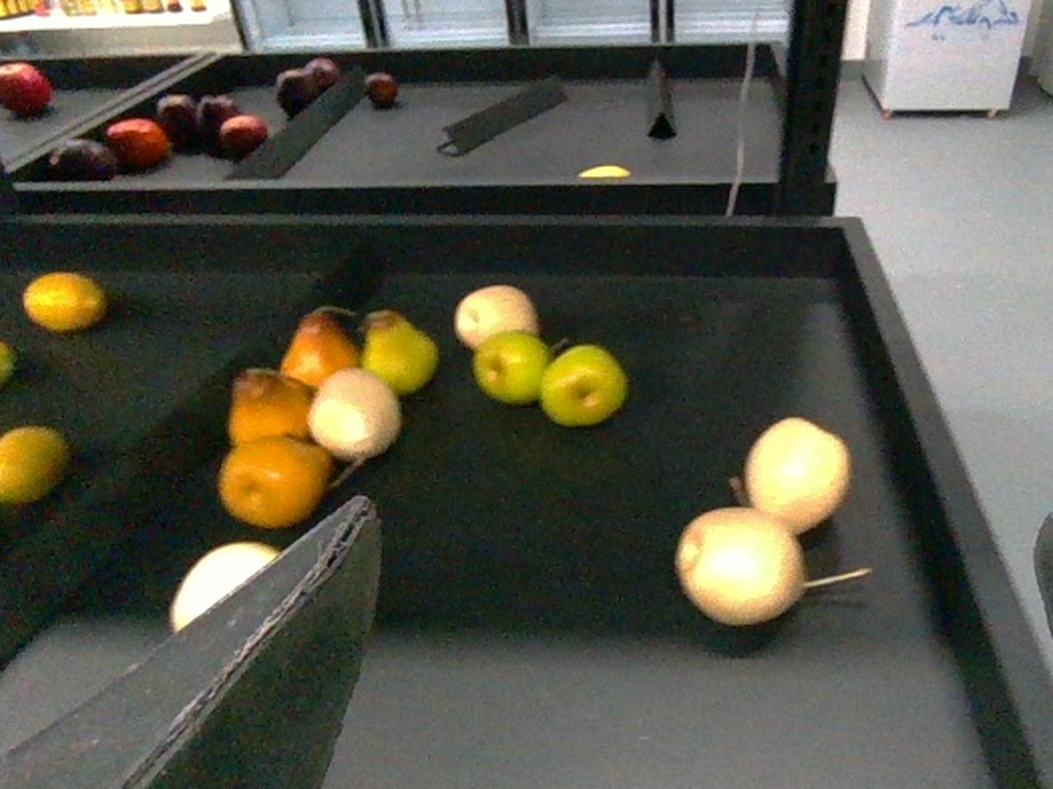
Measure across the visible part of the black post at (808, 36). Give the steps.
True size ≈ 5.6 cm
Endpoints: (791, 34), (841, 40)
Apparent size = √((841 − 791)² + (40 − 34)²) = 50 px
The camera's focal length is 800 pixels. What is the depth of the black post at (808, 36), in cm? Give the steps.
Depth = focal length × true size ÷ apparent size = 800 × 5.6 ÷ 50 = 89.6 cm
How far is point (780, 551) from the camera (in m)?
0.535
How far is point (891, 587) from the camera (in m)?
0.573
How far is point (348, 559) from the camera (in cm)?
8.8
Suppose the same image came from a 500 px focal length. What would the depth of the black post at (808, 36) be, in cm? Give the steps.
Depth = focal length × true size ÷ apparent size = 500 × 5.6 ÷ 50 = 56.0 cm
